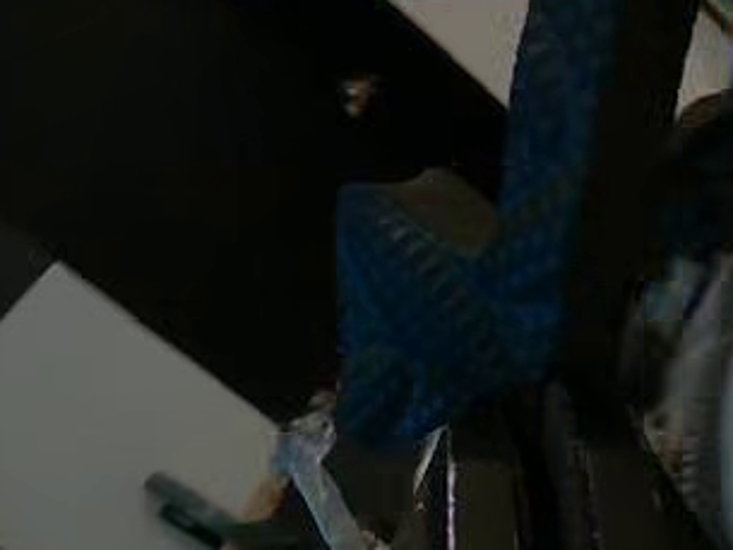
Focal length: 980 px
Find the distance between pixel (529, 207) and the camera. The camera is 0.090 meters from pixel (529, 207).
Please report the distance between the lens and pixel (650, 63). I'd estimate 0.083 meters.
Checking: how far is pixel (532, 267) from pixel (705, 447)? It comes to 0.258 meters.
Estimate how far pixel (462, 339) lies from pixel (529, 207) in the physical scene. It comes to 0.016 meters.
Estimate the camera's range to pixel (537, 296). It's roughly 0.092 meters from the lens.
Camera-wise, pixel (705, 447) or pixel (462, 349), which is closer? The nearer one is pixel (462, 349).
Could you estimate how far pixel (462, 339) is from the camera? Approximately 0.099 meters.
